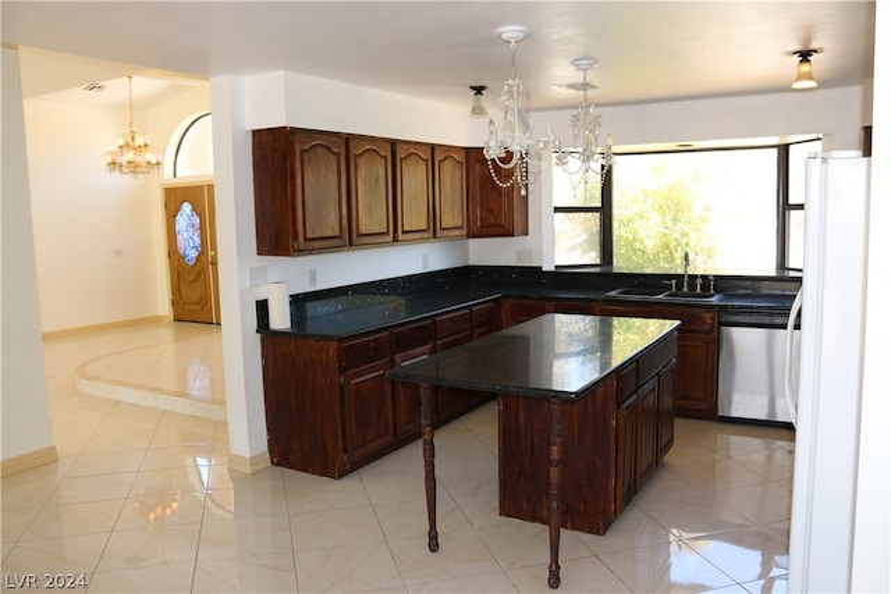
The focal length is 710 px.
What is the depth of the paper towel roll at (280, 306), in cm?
415.2
